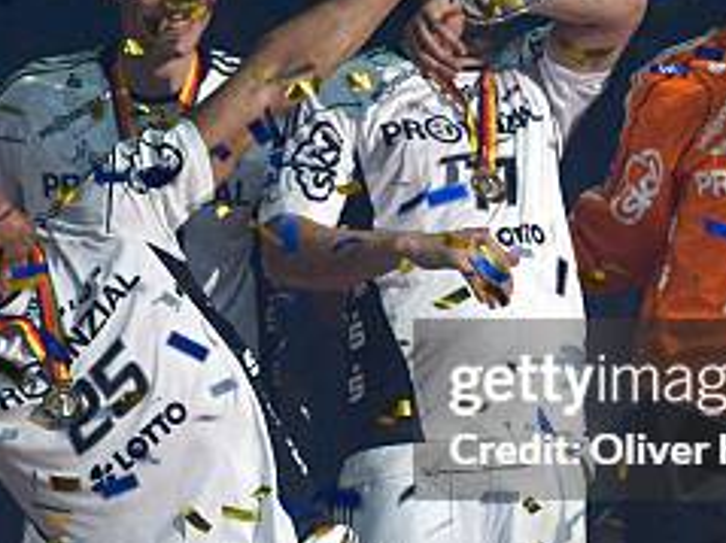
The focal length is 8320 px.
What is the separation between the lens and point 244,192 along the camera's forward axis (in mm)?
16513

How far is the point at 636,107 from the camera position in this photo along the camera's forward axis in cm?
1671

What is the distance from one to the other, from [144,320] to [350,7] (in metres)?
0.70

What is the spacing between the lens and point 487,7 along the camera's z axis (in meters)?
15.9

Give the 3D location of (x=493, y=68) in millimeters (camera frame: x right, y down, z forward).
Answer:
(263, -410, 16753)

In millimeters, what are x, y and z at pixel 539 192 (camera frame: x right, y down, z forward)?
(349, -157, 16506)

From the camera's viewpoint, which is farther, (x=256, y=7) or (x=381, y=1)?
(x=256, y=7)

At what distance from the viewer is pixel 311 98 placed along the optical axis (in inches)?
644

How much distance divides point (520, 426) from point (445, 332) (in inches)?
9.5

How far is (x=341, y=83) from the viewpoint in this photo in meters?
16.7

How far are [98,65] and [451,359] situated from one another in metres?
0.91

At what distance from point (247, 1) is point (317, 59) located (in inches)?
105

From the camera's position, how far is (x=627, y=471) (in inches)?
647

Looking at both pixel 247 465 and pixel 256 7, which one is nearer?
pixel 247 465

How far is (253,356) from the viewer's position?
1599cm

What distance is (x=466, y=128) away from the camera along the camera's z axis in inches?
652

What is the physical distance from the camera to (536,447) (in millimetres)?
16478

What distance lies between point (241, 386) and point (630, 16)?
179 cm

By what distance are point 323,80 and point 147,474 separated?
135 centimetres

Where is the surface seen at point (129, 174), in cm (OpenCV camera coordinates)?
(-45, -19, 1612)
